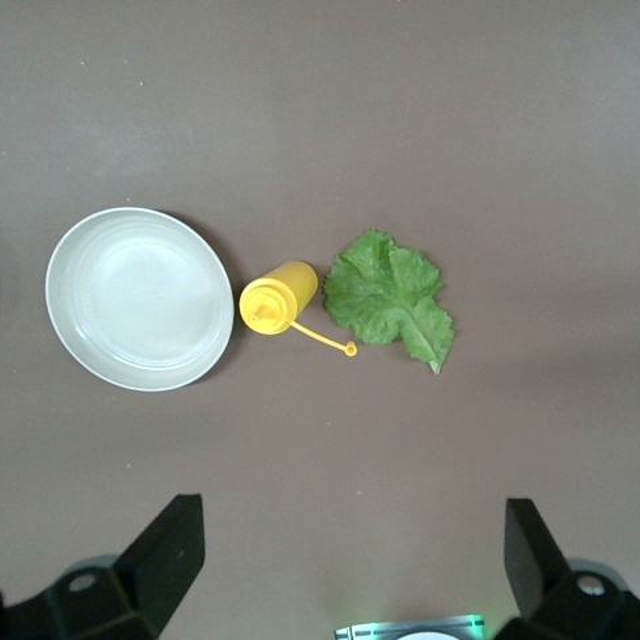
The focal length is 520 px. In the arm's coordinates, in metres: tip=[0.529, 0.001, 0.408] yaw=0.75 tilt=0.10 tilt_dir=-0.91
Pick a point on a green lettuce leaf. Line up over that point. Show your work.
Green lettuce leaf: at (382, 286)
Where the gripper would land: (381, 298)
Gap right in the picture ≈ 0.001 m
Gap up in the picture ≈ 0.013 m
Picture right, in the arm's axes = (cos(yaw), sin(yaw)) = (cos(0.75), sin(0.75)) = (0.732, 0.682)
Picture up, in the arm's axes = (-sin(yaw), cos(yaw)) = (-0.682, 0.732)
Move = gap right * picture right + gap up * picture up = 0.001 * (0.732, 0.682) + 0.013 * (-0.682, 0.732) = (-0.008, 0.010) m
Goal = tip + move = (0.529, 0.001) + (-0.008, 0.010) = (0.521, 0.011) m
Length of the move = sqrt((-0.008)^2 + 0.010^2) = 0.013 m
Lined up before moving (within 0.02 m)? 0.013 < 0.02, so yes
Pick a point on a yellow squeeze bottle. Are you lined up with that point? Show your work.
Yellow squeeze bottle: at (275, 299)
Where the gripper would land: (381, 298)
Gap right in the picture ≈ -0.082 m
Gap up in the picture ≈ 0.024 m
Picture right, in the arm's axes = (cos(yaw), sin(yaw)) = (cos(0.75), sin(0.75)) = (0.732, 0.682)
Picture up, in the arm's axes = (-sin(yaw), cos(yaw)) = (-0.682, 0.732)
Move = gap right * picture right + gap up * picture up = -0.082 * (0.732, 0.682) + 0.024 * (-0.682, 0.732) = (-0.076, -0.038) m
Goal = tip + move = (0.529, 0.001) + (-0.076, -0.038) = (0.453, -0.037) m
Length of the move = sqrt((-0.076)^2 + (-0.038)^2) = 0.085 m
Lined up (within 0.02 m)? 0.085 >= 0.02, so no
